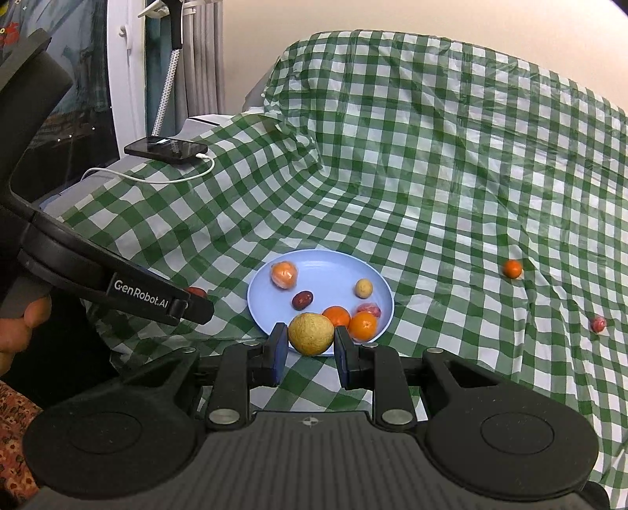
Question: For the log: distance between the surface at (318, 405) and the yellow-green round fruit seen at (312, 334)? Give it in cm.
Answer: Best guess: 18.8 centimeters.

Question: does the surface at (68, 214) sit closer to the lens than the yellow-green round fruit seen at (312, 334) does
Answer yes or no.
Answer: No.

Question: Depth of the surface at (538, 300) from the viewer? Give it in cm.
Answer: I'd estimate 40.4 centimeters.

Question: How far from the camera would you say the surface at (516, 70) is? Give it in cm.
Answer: Approximately 45.4 centimeters.

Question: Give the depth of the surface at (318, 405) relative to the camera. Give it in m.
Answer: It's roughly 0.283 meters from the lens.

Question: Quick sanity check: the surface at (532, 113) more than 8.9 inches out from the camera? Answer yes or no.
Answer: Yes.

